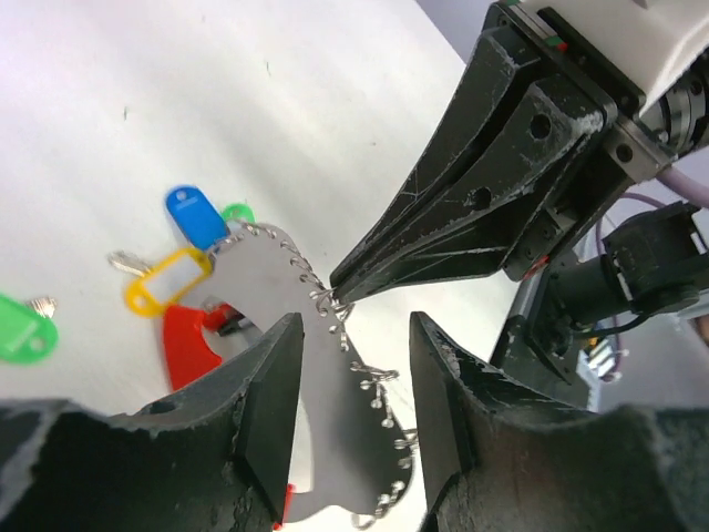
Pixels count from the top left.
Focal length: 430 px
If the photo were rotated 90 degrees clockwise, which would be further left: the green-tagged key at column 28, row 335 or the blue tag at column 191, row 210?
A. the blue tag B. the green-tagged key
-> B
With x set to the green-tagged key at column 28, row 335's center column, would img[:, x:] contain the blue tag at column 191, row 210's center?
A. yes B. no
-> A
If the blue tag at column 191, row 210 were pushed a little toward the right edge of the frame, would it get farther from the centre?
A. no B. yes
-> A
